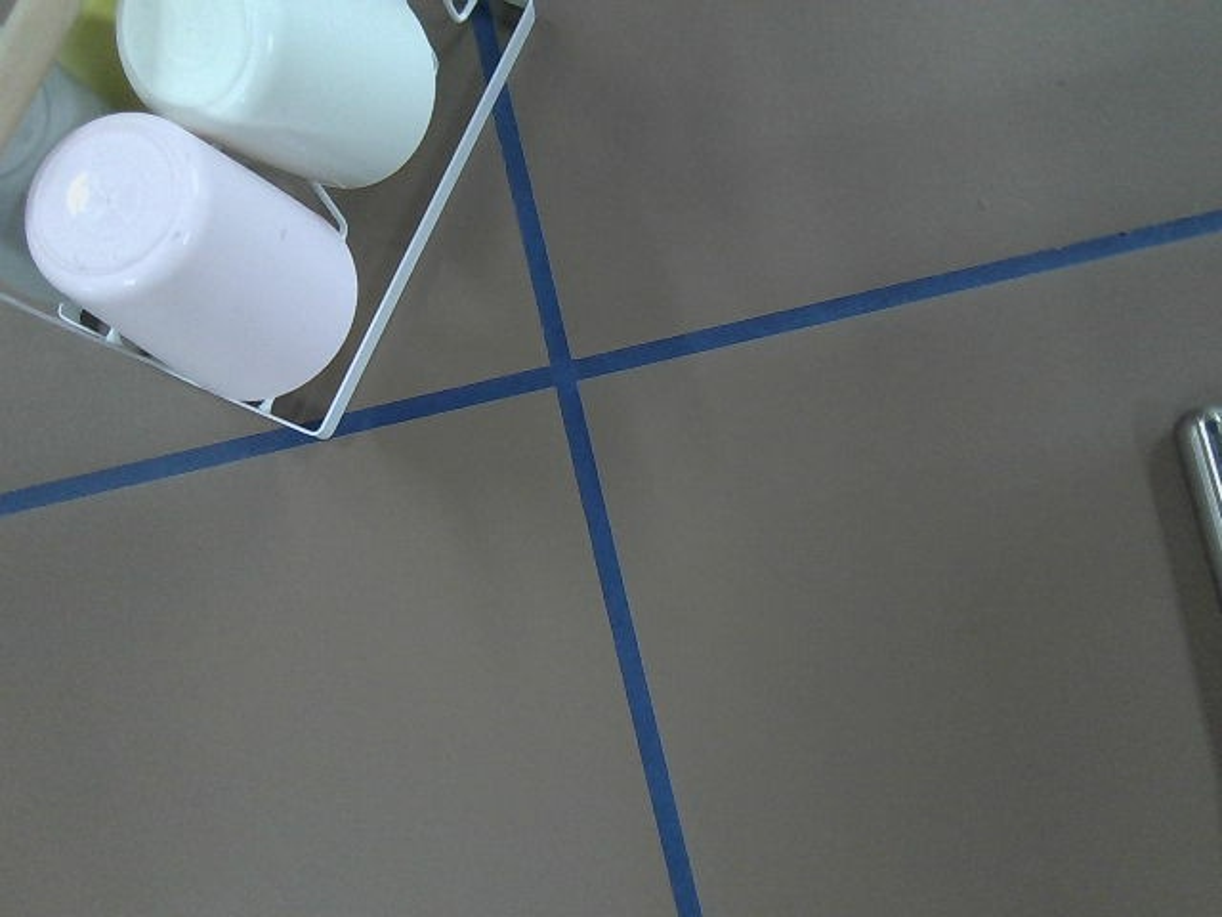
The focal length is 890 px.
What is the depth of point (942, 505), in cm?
39.8
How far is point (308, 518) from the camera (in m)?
0.403
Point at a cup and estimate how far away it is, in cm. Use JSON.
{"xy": [159, 234], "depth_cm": 24.8}
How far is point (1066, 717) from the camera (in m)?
0.388
